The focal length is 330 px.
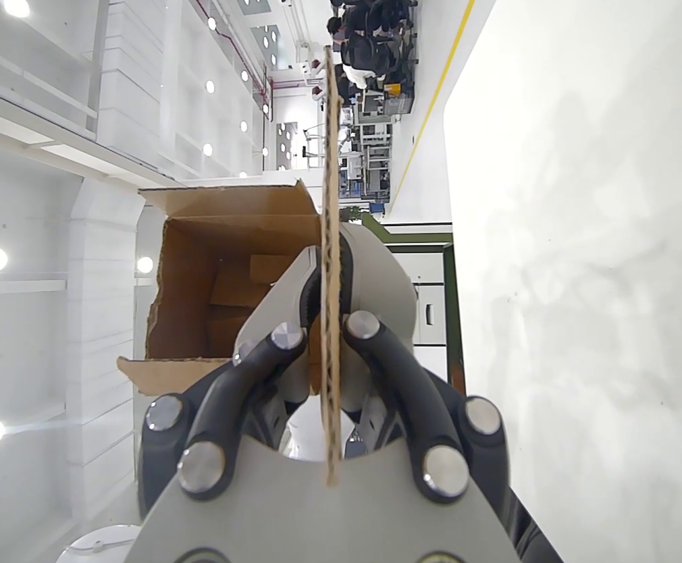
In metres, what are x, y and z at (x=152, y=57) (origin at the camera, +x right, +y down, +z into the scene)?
(-2.504, -2.951, 3.766)

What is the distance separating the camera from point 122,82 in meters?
3.440

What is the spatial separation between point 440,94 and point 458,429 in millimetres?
2838

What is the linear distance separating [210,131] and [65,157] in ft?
7.749

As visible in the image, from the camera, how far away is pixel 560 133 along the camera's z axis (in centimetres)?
25.6

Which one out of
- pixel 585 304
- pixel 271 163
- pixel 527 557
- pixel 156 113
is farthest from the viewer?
pixel 271 163

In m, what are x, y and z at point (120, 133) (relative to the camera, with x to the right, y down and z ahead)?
(-2.615, -1.731, 3.496)

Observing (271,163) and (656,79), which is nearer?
(656,79)

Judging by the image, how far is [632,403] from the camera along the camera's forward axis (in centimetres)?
21.3

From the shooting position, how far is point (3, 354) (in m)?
2.967

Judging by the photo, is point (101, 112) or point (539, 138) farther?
point (101, 112)

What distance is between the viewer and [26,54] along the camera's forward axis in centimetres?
277.0

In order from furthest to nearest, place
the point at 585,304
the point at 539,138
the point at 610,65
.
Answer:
1. the point at 539,138
2. the point at 585,304
3. the point at 610,65

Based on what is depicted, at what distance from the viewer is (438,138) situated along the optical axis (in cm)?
244.4

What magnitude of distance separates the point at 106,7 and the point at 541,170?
5429 millimetres

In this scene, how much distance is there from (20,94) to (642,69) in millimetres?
4595

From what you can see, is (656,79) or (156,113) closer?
(656,79)

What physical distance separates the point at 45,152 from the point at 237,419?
4.452 meters

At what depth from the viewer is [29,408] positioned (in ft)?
10.419

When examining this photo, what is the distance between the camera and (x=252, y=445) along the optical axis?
0.067m

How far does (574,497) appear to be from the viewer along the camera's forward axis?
0.943 ft

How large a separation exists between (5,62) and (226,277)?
176.30 inches

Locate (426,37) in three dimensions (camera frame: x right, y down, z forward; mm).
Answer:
(777, -2216, 2601)
